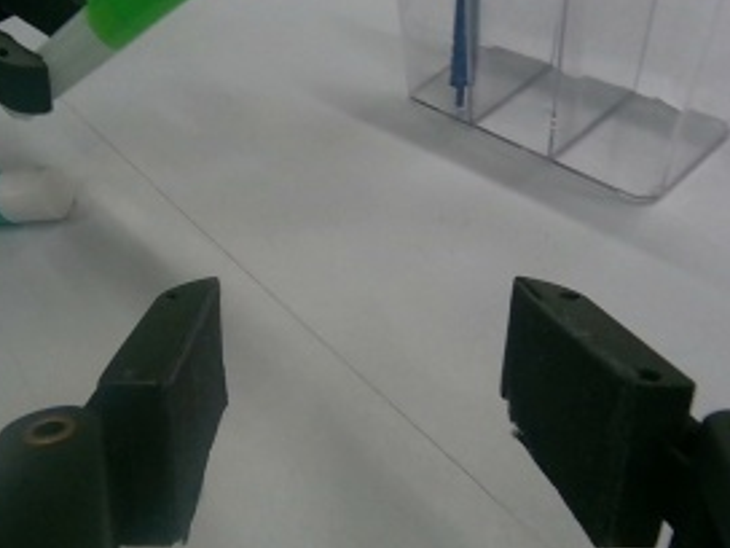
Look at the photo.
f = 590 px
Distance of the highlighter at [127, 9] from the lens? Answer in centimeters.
That's 13.9 cm.
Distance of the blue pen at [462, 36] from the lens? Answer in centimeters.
That's 23.8 cm.
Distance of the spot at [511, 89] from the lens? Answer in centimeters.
That's 23.7 cm.
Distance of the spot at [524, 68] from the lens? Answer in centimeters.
That's 22.4 cm.
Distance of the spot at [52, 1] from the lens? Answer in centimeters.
That's 18.0 cm.
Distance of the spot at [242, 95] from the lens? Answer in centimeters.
That's 32.0 cm.
